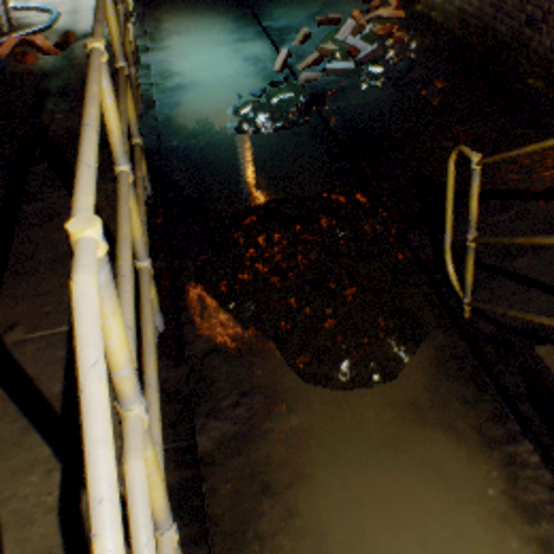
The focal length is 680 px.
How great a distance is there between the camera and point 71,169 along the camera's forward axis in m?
4.30

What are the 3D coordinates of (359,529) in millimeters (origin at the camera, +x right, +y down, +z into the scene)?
(387, 1119, 3341)

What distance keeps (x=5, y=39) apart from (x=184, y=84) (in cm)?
217

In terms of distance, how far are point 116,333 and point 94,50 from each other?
1230mm

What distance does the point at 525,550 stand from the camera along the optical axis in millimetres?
3182

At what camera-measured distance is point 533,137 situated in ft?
17.1

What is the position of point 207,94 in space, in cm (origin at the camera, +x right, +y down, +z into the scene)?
(-79, -215, 768)

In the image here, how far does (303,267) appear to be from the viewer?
4680 mm

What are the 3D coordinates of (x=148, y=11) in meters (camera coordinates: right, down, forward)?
(-2.11, -4.42, 10.76)

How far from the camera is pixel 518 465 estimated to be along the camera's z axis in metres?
3.51

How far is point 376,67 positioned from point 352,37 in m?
0.75

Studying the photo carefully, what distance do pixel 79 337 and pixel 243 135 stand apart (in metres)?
5.73

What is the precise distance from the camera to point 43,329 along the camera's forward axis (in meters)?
3.11

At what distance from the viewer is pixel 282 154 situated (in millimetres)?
6350

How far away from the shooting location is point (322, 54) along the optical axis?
7.89m

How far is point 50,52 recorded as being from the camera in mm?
6163
